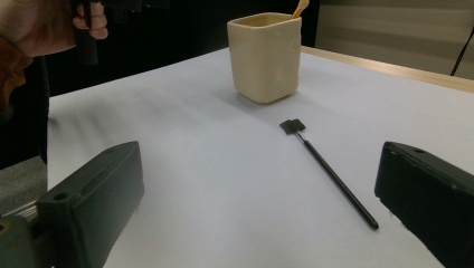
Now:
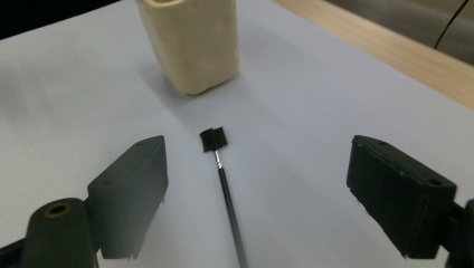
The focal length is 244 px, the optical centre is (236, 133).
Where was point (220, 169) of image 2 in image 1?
[306, 141]
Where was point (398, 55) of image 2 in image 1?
[421, 79]
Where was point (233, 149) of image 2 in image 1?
[309, 132]
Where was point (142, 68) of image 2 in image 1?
[217, 93]
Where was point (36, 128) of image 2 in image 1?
[139, 129]
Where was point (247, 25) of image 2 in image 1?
hidden
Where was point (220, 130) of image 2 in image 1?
[297, 120]
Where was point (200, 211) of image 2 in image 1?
[297, 168]
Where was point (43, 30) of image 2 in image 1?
[129, 78]
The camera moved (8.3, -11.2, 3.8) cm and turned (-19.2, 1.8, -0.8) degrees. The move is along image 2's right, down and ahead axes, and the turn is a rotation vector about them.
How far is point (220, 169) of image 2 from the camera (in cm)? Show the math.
Same point in image 1: (306, 141)
Lens distortion: small
With the camera's turn undone = (306, 141) rotated by (19.2, -1.8, 0.8) degrees = (301, 58)
Parallax in y = 58 − 169 = -111 px
Pixels from centre = 58 − 133 = -75 px
Depth = (focal length × move down − pixels from centre × move ahead) / parallax = (244 × (-11.2) − (-75) × 3.8) / (-111) = (-2732.8 − (-285)) / (-111) = -2447.8 / (-111) = 22.1 cm
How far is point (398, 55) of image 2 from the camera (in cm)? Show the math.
Same point in image 1: (421, 79)
Lens distortion: small
With the camera's turn undone = (421, 79) rotated by (19.2, -1.8, 0.8) degrees = (436, -12)
Parallax in y = -12 − 55 = -67 px
Pixels from centre = -12 − 133 = -145 px
Depth = (focal length × move down − pixels from centre × move ahead) / parallax = (244 × (-11.2) − (-145) × 3.8) / (-67) = (-2732.8 − (-551)) / (-67) = -2181.8 / (-67) = 32.6 cm
